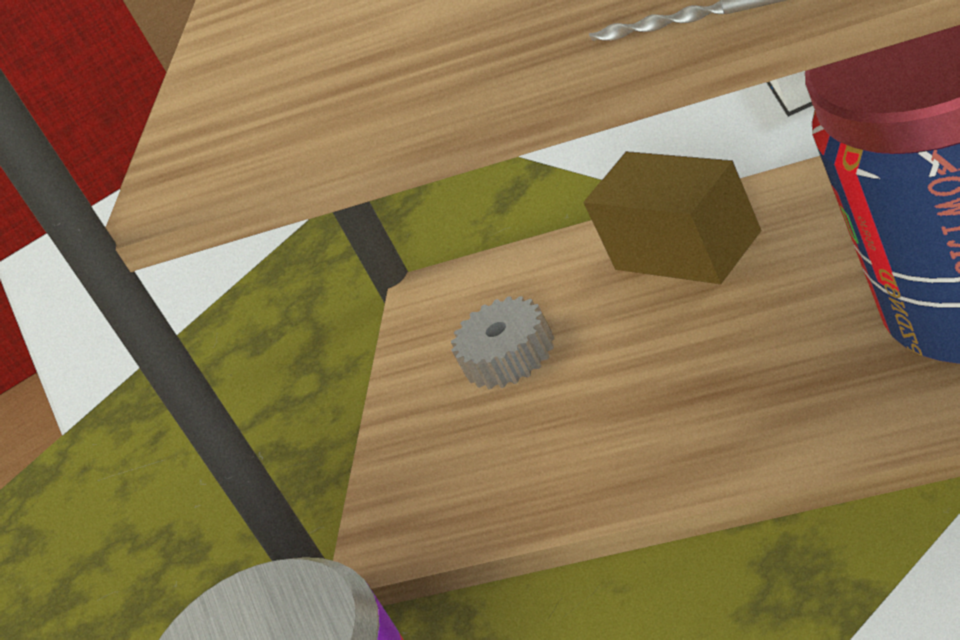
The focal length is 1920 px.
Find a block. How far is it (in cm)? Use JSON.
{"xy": [673, 216], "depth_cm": 67.4}
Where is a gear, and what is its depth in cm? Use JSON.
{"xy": [502, 342], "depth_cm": 69.1}
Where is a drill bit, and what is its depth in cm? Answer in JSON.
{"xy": [678, 17], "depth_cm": 52.0}
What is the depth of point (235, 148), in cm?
57.3
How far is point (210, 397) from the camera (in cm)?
58.8
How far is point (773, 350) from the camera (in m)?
0.648
